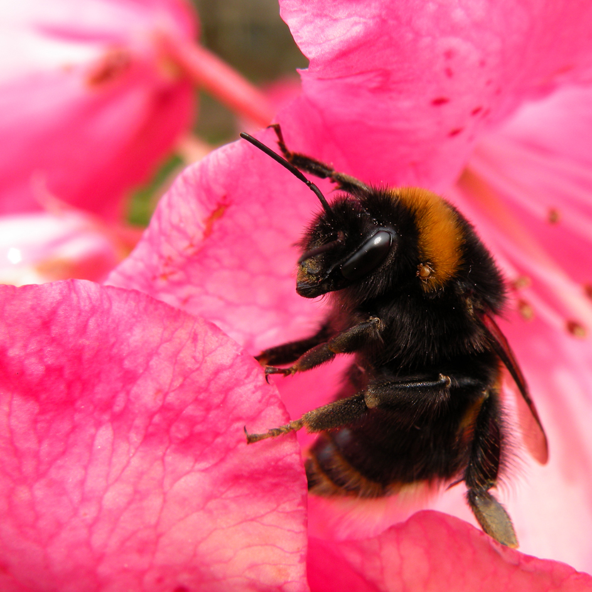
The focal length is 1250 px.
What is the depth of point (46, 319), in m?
0.049
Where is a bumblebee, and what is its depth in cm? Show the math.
Pixel: (401, 347)
Edge pixels: (275, 125), (497, 540)
Apparent size = sqrt((497 - 275)**2 + (540 - 125)**2) = 471 px
Physical size ~ 2.1 cm
Depth = focal length * physical size / apparent size = 1250 * 2.1 / 471 = 5.6 cm
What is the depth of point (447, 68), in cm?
5.8
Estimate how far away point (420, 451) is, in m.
0.059
